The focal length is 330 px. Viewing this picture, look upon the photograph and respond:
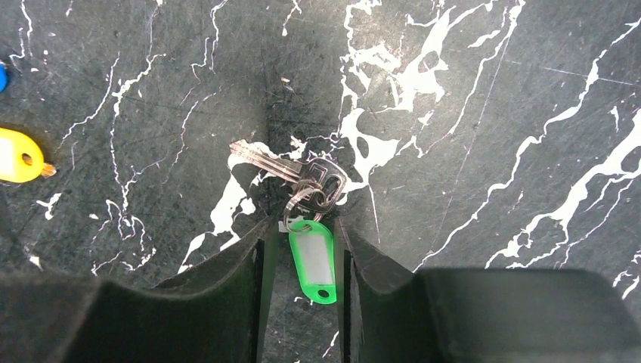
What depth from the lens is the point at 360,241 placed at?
0.107 m

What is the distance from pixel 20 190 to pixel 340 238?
0.150m

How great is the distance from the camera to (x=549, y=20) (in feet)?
0.412

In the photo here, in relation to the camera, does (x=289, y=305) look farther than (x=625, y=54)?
Yes

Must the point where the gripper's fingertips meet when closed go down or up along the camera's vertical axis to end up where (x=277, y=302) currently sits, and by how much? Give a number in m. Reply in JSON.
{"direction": "down", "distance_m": 0.045}

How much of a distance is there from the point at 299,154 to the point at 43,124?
0.110 m

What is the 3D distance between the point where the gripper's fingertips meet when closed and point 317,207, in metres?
0.010

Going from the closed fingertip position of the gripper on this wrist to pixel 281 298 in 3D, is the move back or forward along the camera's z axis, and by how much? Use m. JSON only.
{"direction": "forward", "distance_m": 0.024}

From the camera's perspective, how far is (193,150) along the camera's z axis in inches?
5.62

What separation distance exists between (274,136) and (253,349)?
3.25 inches

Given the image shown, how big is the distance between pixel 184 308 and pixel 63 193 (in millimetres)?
144

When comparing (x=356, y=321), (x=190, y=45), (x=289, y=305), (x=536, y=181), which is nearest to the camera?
(x=356, y=321)

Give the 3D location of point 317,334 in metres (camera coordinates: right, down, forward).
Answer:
(-0.002, 0.083, 0.182)

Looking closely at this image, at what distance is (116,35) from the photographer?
126 mm

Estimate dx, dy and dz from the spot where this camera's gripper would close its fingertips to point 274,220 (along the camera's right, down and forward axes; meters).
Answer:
(-0.013, -0.002, -0.007)

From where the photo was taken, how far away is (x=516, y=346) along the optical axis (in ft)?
0.097

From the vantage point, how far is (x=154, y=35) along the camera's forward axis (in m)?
0.126

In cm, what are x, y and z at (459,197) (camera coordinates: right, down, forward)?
(6.4, 0.6, 15.3)

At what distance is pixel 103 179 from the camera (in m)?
0.147

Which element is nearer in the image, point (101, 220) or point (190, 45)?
point (190, 45)

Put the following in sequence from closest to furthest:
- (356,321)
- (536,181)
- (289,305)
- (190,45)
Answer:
1. (356,321)
2. (190,45)
3. (536,181)
4. (289,305)

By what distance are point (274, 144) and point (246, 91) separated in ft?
0.079

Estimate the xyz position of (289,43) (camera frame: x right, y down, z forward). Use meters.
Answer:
(-0.012, -0.055, 0.128)

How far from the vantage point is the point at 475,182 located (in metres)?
0.150

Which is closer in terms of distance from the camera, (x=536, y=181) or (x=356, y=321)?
(x=356, y=321)

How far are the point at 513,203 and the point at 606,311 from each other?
5.43 inches

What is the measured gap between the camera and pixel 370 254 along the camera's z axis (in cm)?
9.6
